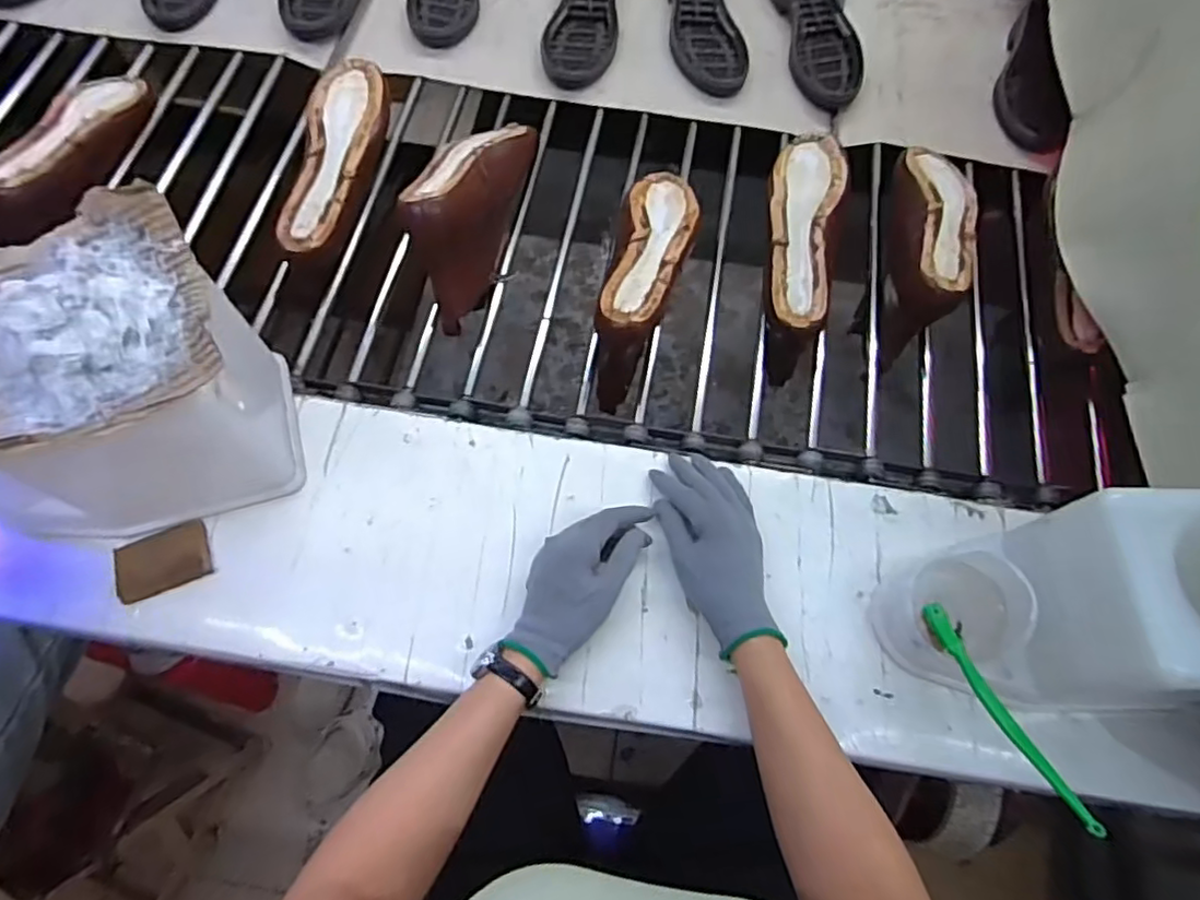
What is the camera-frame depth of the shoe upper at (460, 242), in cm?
70.7
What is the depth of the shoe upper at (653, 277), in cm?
72.2
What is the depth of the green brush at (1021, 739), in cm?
46.5
